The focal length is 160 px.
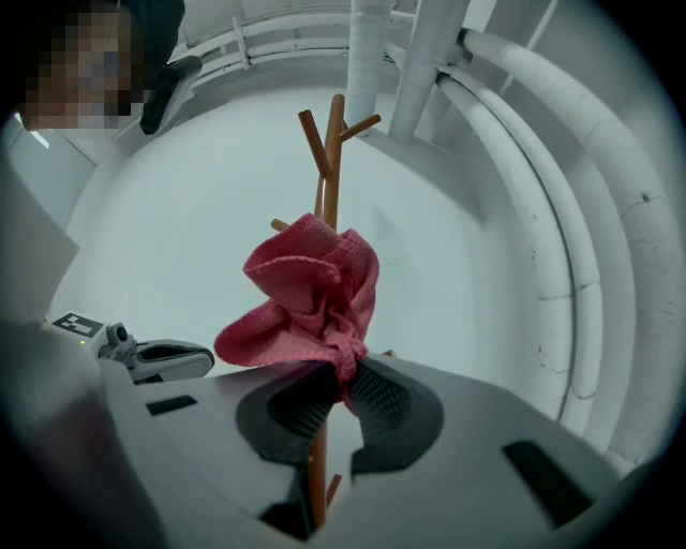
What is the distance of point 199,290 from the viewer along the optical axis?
390 millimetres

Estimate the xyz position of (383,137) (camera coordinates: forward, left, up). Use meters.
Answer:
(0.580, -0.171, 0.579)

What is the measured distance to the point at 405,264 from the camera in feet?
1.487

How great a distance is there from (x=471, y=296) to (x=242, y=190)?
0.855 metres

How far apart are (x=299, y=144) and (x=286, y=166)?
0.139 m

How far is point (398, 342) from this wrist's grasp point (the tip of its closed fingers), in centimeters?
36.3

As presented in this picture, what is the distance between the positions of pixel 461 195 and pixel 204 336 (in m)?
1.021

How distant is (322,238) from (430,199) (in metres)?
0.576

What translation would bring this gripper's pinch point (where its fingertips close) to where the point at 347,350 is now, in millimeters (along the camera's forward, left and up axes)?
(-16, -9, 5)

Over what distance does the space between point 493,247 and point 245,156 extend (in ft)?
3.457

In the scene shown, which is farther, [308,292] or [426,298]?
[426,298]

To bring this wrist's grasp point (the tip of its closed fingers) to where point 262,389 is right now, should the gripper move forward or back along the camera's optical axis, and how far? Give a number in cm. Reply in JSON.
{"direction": "back", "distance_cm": 5.4}

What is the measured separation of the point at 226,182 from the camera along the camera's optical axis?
0.486 metres

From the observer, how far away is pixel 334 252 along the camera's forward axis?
10.0 cm

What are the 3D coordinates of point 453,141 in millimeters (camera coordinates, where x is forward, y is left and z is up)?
(546, -514, 604)

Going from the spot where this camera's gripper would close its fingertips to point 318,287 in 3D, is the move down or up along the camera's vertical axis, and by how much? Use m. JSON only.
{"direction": "up", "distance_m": 0.042}

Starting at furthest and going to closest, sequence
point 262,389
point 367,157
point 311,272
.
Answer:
point 367,157, point 311,272, point 262,389

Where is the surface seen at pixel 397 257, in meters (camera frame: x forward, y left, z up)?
(0.456, -0.154, 0.035)

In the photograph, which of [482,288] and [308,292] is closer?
[308,292]

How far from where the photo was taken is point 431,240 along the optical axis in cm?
47.7

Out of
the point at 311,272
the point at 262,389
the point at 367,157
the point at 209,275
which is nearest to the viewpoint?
the point at 262,389

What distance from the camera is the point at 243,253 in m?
0.427

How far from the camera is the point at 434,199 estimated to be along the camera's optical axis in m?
0.516

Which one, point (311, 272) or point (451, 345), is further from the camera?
point (451, 345)

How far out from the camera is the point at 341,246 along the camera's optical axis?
100 millimetres

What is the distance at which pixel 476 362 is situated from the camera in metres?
0.394

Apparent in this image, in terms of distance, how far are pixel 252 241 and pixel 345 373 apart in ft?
1.529
